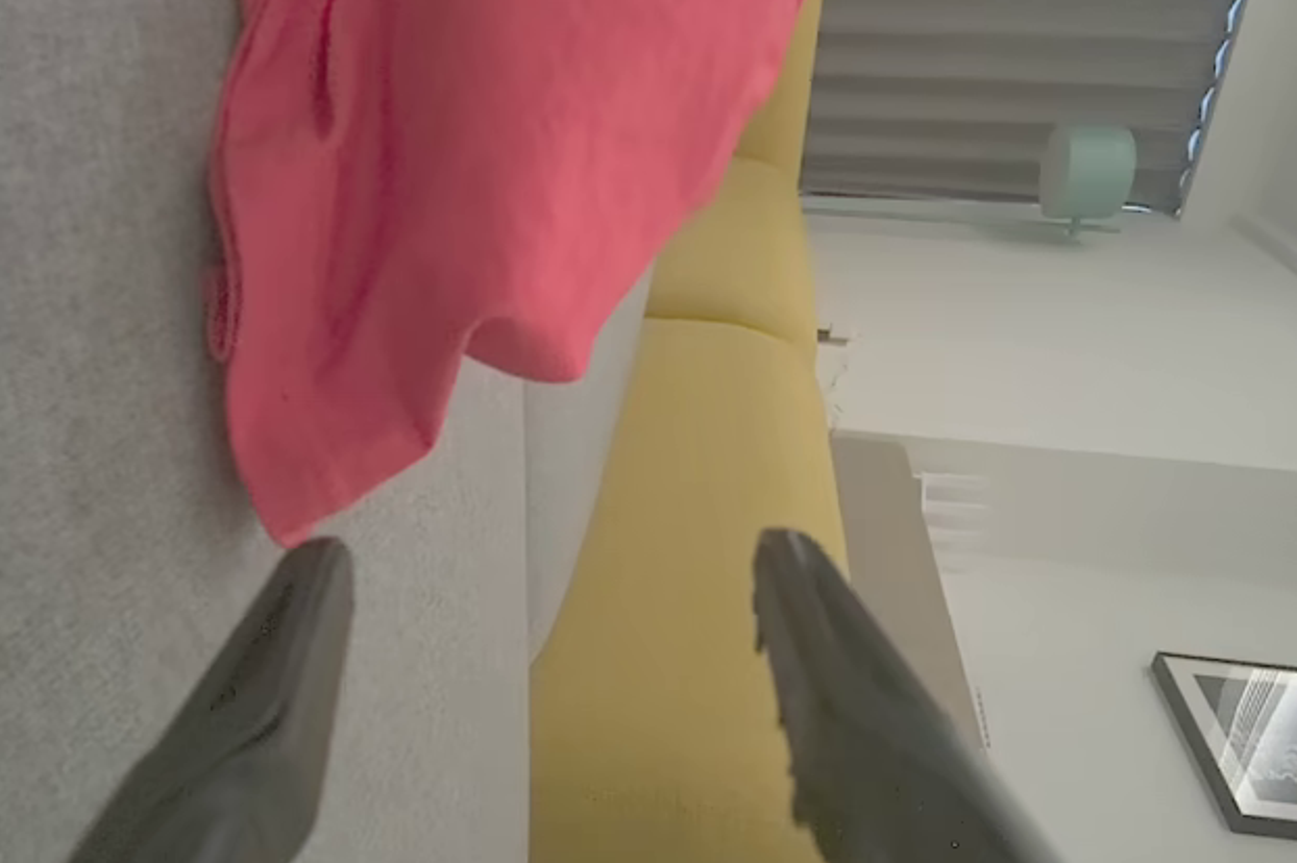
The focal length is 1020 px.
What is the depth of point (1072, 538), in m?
2.137
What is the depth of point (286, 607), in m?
0.093
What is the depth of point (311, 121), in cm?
18.2
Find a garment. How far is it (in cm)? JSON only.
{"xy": [484, 59], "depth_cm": 17.1}
